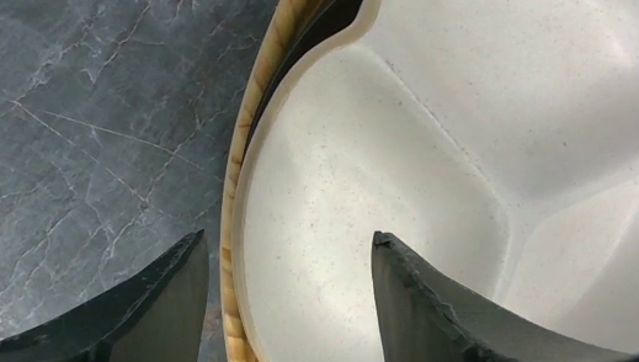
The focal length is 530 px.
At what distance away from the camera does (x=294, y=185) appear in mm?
178

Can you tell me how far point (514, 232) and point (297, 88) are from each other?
4.61 inches

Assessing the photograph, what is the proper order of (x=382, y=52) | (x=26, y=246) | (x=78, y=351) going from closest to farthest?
(x=78, y=351)
(x=382, y=52)
(x=26, y=246)

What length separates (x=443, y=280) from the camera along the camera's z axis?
10.8 centimetres

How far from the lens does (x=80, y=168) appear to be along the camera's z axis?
203 millimetres

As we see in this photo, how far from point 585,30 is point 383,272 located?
129 millimetres

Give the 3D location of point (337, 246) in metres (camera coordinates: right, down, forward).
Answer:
(0.006, 0.024, 0.192)

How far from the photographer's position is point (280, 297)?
0.597 ft

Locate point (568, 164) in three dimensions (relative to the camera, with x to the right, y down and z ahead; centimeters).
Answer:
(10.1, -0.7, 22.1)

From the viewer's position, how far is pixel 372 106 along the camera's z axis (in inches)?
7.33

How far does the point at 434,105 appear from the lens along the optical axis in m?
0.197

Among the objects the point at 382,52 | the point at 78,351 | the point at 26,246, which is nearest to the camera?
the point at 78,351

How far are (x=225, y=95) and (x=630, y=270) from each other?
18.6cm

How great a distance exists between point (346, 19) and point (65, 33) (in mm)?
104

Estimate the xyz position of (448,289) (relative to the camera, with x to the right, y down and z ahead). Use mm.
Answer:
(24, 20, 101)

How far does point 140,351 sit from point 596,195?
0.205 metres

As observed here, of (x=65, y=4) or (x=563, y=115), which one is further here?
(x=563, y=115)

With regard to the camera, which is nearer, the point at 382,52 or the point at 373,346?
the point at 382,52

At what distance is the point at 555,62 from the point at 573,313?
0.346 ft

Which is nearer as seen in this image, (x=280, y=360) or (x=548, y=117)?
(x=280, y=360)

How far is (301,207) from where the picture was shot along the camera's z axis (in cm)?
18.1

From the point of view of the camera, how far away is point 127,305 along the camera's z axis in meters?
0.091

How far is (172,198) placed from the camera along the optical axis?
22.0 centimetres
